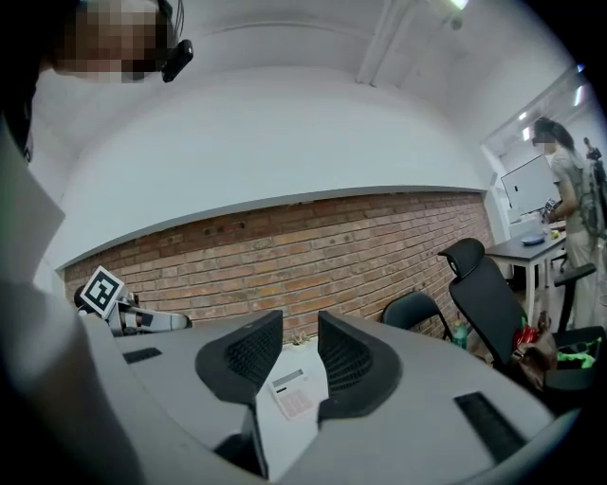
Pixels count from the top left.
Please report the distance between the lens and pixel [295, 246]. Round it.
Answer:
Approximately 29 in.
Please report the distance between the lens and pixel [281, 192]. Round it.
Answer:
Approximately 25 in.
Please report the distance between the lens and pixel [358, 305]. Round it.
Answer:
Approximately 28 in.
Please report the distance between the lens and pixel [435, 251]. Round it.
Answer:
Approximately 34 in.
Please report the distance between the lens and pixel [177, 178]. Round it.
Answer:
Approximately 23 in.
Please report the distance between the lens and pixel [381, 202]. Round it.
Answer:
Approximately 34 in.
